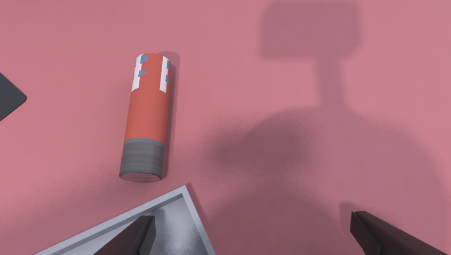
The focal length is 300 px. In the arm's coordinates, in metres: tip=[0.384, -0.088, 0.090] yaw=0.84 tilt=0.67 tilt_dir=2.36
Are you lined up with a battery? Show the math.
Battery: pixel (147, 120)
Where the gripper would land if it went straight down: (249, 227)
Offset right in the picture ~ -0.052 m
Offset up in the picture ~ 0.051 m
Picture right, in the arm's axes = (cos(yaw), sin(yaw)) = (cos(0.84), sin(0.84)) = (0.667, 0.745)
Picture up, in the arm's axes = (-sin(yaw), cos(yaw)) = (-0.745, 0.667)
Move = offset right * picture right + offset up * picture up = -0.052 * (0.667, 0.745) + 0.051 * (-0.745, 0.667) = (-0.073, -0.005) m
Target = tip + move = (0.384, -0.088) + (-0.073, -0.005) = (0.311, -0.093) m
Length of the move = sqrt((-0.073)**2 + (-0.005)**2) = 0.073 m
Lined up (within 0.02 m)? 0.073 >= 0.02, so no
